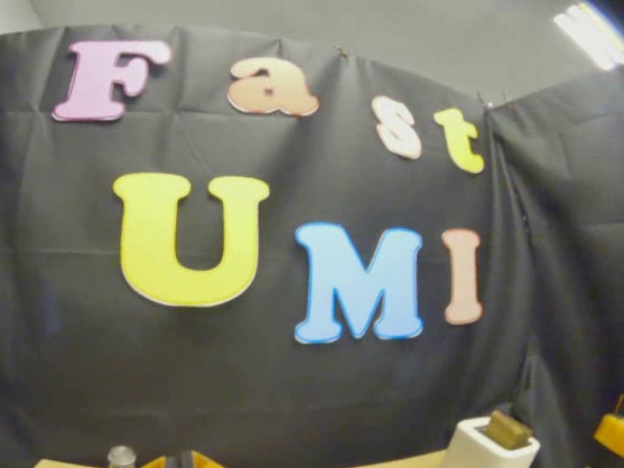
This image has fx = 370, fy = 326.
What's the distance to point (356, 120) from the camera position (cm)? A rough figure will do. 108cm.
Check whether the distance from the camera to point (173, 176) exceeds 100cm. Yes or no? No.
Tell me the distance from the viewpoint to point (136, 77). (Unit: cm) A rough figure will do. 85cm.
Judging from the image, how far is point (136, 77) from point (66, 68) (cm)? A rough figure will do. 22cm.
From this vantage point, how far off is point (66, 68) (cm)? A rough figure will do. 78cm.
